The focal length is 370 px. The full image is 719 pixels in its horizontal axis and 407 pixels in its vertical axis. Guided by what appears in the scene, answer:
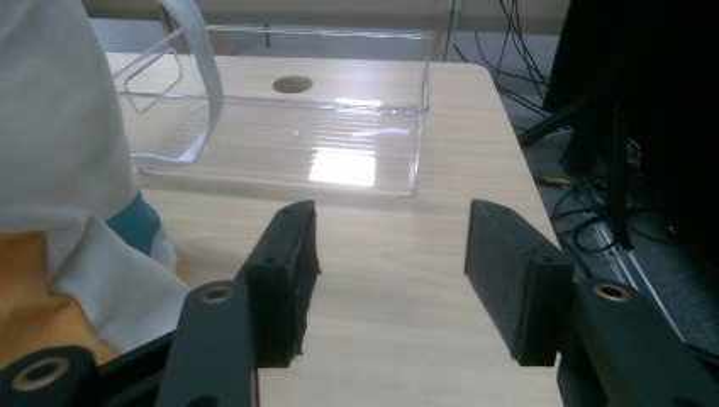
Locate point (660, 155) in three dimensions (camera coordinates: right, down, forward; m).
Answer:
(0.904, -0.147, 1.097)

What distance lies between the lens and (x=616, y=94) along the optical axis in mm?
1086

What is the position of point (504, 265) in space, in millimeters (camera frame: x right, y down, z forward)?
(32, 13, 81)

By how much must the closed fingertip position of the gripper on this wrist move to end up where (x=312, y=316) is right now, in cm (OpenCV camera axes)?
(-3.8, 6.3, 11.8)

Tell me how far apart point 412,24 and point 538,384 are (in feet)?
4.980

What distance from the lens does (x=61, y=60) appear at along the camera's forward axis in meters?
0.148

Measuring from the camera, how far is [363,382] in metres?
0.200

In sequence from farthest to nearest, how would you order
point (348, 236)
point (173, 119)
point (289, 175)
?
point (173, 119)
point (289, 175)
point (348, 236)

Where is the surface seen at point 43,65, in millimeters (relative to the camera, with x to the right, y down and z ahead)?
(-123, -54, 142)

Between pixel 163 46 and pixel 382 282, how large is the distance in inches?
12.14

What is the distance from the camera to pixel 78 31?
0.153m

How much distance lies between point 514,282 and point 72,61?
0.184 metres

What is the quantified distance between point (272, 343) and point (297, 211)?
33 millimetres

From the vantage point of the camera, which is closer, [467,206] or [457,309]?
[457,309]

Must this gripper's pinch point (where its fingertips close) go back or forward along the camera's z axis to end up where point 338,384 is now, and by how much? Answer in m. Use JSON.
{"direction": "forward", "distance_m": 0.088}

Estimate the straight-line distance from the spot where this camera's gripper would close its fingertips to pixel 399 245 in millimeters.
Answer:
161

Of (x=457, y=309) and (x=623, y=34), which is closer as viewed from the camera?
(x=457, y=309)

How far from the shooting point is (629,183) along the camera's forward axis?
3.944 ft

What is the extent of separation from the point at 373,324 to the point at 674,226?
126.2cm

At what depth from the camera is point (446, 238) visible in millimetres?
274

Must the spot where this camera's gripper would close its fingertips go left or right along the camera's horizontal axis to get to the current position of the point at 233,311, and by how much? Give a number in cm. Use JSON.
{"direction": "left", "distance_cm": 3.0}

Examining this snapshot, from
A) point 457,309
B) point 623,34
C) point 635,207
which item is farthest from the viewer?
point 635,207

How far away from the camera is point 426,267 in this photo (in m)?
0.255

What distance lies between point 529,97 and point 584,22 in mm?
688

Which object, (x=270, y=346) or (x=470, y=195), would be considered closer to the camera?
(x=270, y=346)

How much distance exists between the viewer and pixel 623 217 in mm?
1091

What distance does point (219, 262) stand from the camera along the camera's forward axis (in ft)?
0.861
